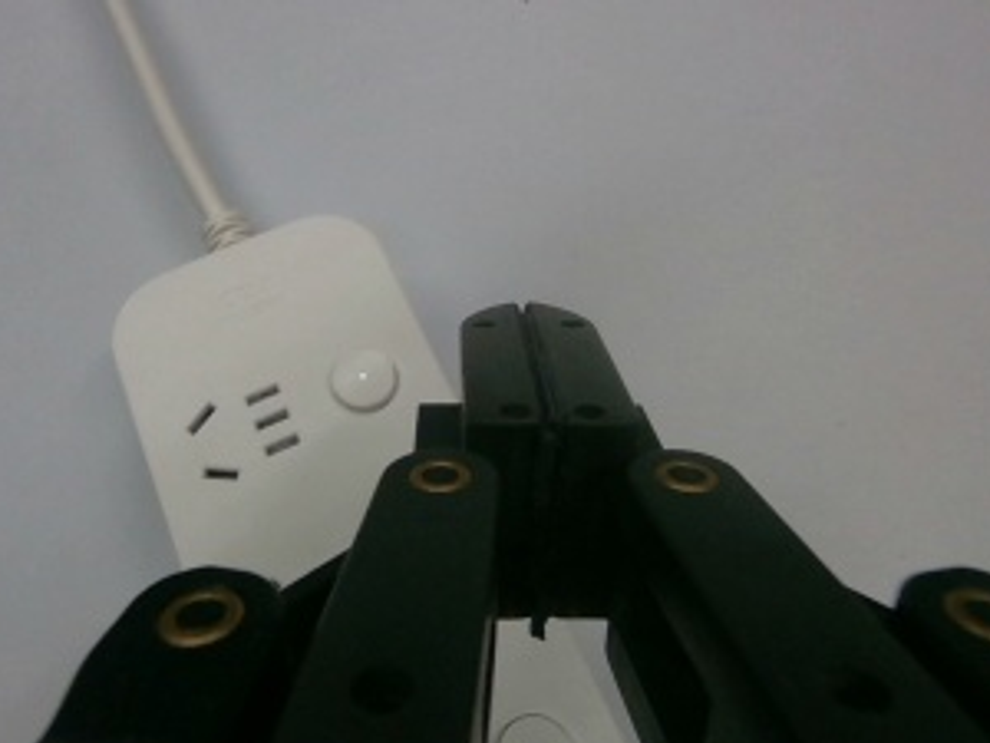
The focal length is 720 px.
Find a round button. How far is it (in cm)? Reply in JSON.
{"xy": [364, 381], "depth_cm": 16.4}
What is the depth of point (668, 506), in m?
0.073
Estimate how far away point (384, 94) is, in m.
0.231
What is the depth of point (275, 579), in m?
0.149
